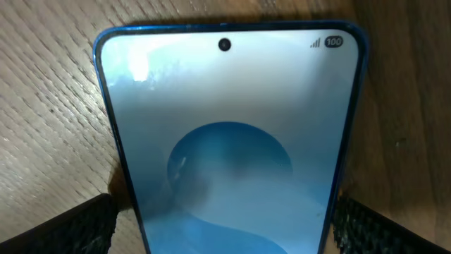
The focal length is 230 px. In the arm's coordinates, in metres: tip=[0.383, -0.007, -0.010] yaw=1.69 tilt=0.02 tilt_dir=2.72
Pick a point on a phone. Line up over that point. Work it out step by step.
Phone: at (230, 95)
Going straight down, the gripper lands at: (225, 208)
Error right in the image ≈ 0.001 m
Error up in the image ≈ 0.051 m
Image right, in the arm's axes = (cos(yaw), sin(yaw)) = (cos(1.69), sin(1.69)) = (-0.119, 0.993)
Image up, in the arm's axes = (-sin(yaw), cos(yaw)) = (-0.993, -0.119)
Move = error right × image right + error up × image up = 0.001 × (-0.119, 0.993) + 0.051 × (-0.993, -0.119) = (-0.051, -0.005) m
Goal = tip + move = (0.383, -0.007) + (-0.051, -0.005) = (0.332, -0.012) m
Length of the move = √((-0.051)² + (-0.005)²) = 0.051 m
Lined up to begin with (within 0.02 m)? 0.051 ≥ 0.02, so no
